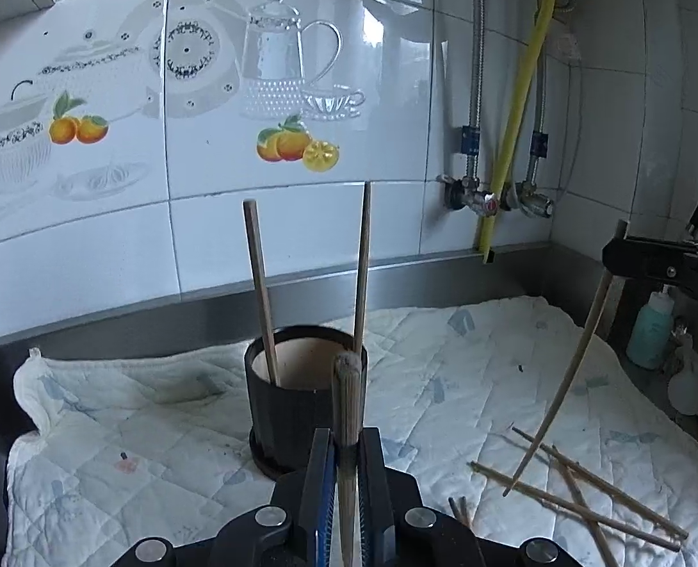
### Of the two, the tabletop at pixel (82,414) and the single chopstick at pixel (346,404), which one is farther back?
tabletop

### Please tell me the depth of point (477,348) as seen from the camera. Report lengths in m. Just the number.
0.533

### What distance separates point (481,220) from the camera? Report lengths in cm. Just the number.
60.5

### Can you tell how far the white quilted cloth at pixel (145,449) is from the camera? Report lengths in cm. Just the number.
33.7

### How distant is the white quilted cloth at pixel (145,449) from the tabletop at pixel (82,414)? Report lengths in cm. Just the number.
10.3

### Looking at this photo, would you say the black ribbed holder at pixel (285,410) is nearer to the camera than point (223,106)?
yes

